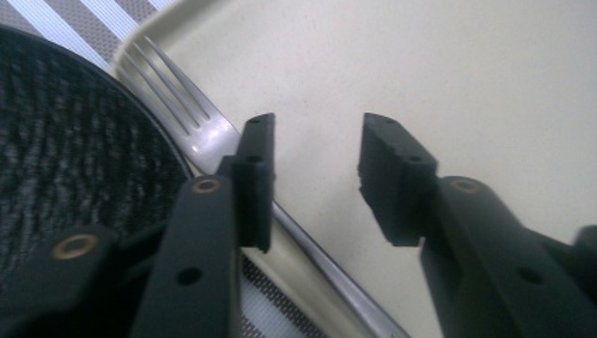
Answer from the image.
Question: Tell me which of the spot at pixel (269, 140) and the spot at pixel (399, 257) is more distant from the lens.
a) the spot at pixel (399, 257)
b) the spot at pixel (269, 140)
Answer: a) the spot at pixel (399, 257)

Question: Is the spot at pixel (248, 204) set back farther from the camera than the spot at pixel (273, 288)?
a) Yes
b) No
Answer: b) No

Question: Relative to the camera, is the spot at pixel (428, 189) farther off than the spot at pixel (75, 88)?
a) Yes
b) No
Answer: b) No

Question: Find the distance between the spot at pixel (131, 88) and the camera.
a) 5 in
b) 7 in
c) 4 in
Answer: a) 5 in

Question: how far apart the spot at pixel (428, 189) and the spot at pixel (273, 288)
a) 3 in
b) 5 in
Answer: a) 3 in

